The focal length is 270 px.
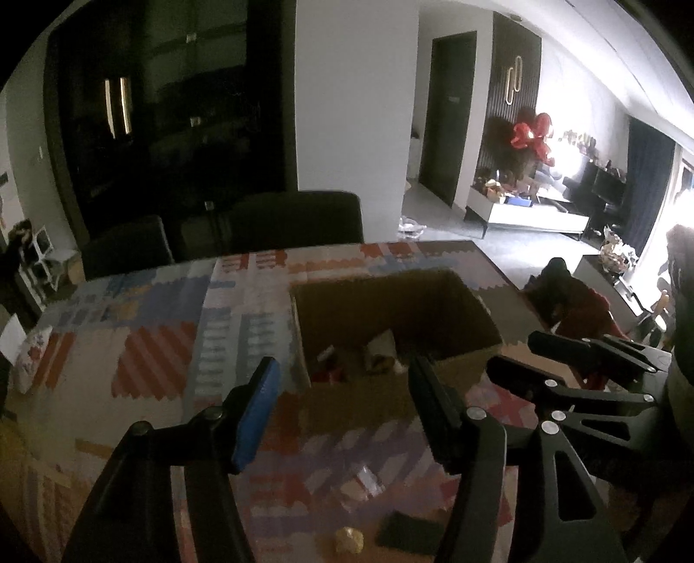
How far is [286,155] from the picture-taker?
1172mm

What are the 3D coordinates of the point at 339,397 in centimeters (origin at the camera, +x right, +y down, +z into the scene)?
(-0.4, 10.2, 25.1)

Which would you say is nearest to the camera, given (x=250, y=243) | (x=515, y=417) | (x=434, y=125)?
(x=515, y=417)

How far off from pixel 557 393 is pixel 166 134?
5.397 ft

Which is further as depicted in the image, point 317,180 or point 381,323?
point 317,180

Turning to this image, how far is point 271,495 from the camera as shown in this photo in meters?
0.264

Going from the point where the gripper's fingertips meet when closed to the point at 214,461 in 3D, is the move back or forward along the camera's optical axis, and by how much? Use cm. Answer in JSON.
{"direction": "back", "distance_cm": 7.5}

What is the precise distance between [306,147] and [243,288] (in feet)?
3.092

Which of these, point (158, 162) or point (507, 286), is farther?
point (158, 162)

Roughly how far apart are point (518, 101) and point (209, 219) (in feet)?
9.379

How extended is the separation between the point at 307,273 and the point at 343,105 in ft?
3.218

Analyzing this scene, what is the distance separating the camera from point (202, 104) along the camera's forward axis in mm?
951

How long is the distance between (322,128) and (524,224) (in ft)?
7.378

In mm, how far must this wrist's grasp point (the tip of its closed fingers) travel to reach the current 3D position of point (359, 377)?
277

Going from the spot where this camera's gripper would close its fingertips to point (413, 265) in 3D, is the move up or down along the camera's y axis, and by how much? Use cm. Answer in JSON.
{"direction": "up", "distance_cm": 10.7}

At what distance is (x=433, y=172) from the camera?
310.5 centimetres

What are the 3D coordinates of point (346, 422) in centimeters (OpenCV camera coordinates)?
(0.3, 16.2, 31.1)

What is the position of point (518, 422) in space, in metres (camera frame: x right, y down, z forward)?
(0.287, 0.211, 0.332)

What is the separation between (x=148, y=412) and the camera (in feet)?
1.062

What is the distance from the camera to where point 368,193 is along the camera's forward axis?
4.674ft

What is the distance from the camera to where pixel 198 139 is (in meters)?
1.075

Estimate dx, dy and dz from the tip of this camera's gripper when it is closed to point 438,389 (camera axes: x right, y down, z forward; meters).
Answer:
(0.033, -0.002, -0.046)

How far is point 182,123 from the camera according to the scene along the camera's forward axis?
0.986 m

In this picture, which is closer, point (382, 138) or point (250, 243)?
point (250, 243)

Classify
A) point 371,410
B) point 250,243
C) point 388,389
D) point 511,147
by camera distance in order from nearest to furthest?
point 388,389, point 371,410, point 250,243, point 511,147

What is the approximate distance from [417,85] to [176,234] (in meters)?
3.464

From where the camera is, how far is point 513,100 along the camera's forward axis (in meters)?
1.627
